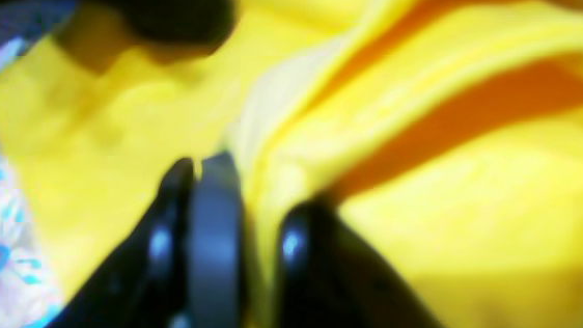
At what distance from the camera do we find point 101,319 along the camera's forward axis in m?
0.073

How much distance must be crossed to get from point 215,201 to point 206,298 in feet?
0.054

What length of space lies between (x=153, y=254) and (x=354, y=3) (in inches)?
7.48

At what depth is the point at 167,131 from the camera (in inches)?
9.92

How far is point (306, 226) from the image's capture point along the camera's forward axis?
0.311 feet

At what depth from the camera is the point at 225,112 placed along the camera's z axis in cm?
25.0

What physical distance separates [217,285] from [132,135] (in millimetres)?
180

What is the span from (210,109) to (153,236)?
0.167 metres

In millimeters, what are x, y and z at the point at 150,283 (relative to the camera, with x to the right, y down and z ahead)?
(-21, 18, 83)

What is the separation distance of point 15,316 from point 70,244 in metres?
0.042

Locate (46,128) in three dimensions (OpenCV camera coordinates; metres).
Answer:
(-0.114, -0.017, 0.259)

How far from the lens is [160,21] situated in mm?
236

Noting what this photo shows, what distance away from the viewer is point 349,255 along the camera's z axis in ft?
0.288

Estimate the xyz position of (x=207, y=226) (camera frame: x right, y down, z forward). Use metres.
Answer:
(-0.014, 0.010, 0.091)

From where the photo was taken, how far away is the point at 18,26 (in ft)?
0.948

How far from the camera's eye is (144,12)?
22.8cm

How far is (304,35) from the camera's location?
0.844ft
